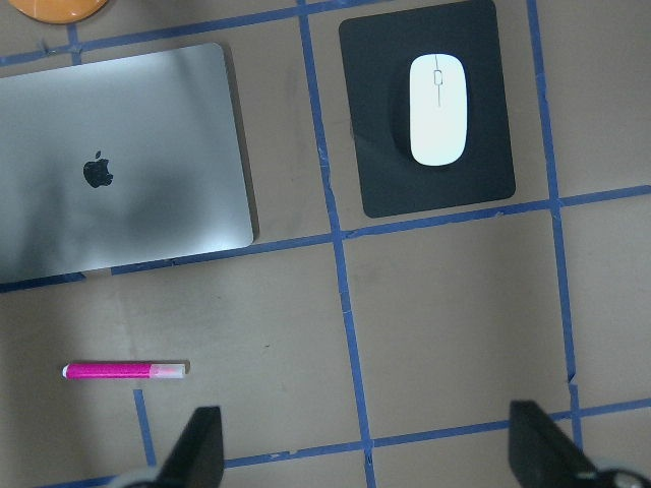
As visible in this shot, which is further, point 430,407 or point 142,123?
point 430,407

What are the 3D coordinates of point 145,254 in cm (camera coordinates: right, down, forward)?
(-19.3, 1.0, 50.3)

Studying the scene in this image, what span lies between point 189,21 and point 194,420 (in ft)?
1.497

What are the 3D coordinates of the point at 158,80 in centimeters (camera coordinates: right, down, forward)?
(-17.3, -16.9, 48.4)

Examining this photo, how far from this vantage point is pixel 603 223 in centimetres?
50.6

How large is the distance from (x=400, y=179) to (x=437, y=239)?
7.6 centimetres

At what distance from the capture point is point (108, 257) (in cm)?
50.3

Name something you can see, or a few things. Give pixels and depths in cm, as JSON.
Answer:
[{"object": "pen", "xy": [124, 370], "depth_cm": 51.2}, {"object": "mouse", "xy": [438, 111], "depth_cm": 47.3}, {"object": "notebook", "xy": [122, 173], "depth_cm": 49.4}]

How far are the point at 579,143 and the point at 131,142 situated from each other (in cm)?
46.9

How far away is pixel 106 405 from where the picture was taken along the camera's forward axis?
0.526 metres

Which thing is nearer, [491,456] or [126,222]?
[126,222]

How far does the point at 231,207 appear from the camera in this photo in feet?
1.635

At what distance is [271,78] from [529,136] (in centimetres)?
27.7

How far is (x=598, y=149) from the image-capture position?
0.497m

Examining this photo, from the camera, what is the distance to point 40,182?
1.620 ft

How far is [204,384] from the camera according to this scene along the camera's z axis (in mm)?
524

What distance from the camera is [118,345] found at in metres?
0.518
